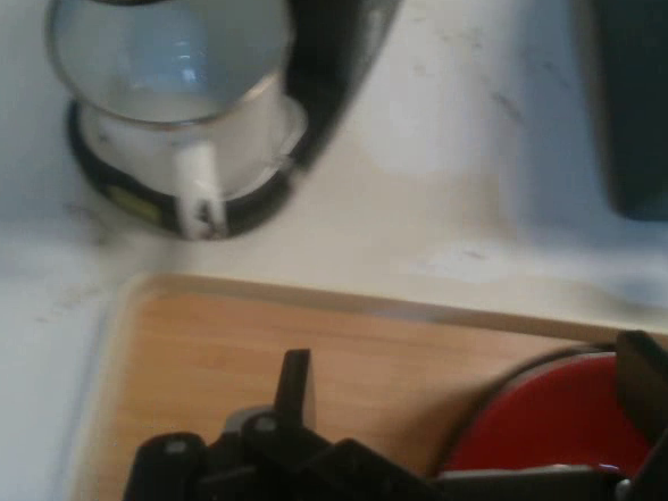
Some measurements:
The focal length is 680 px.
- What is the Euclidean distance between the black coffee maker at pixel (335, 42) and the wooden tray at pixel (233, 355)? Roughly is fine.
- 145mm
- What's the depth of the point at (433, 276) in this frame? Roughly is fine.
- 329mm
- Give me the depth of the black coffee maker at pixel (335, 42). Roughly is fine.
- 296mm
